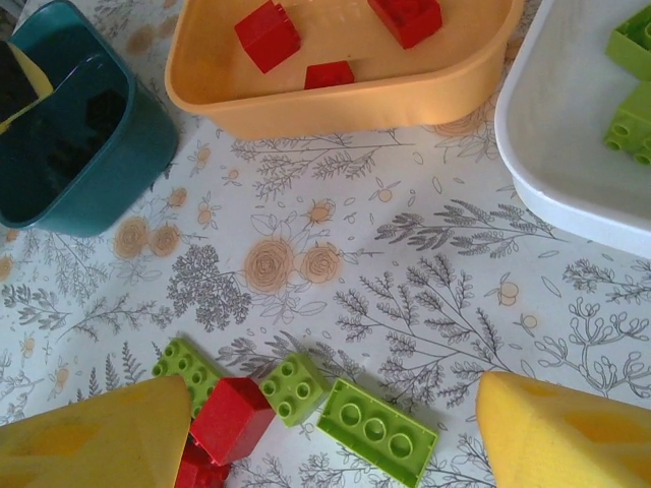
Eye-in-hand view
Query: To reach the red lego at (268, 35), does the oblong lime green brick at (376, 431) need to go left or right, judging by the image?
Result: Left.
Query: is the red lego at (268, 35) down or up from the oblong lime green brick at (376, 431) in the frame
Result: Up.
Query: Would a 170 mm advance of the gripper leave its fingertips short of the spot where they're even with the red lego at (268, 35)?
Result: Yes.
Query: Does the gripper overshoot the oblong lime green brick at (376, 431) with its fingertips when it advances 70 mm in its pointing direction?
Result: No.
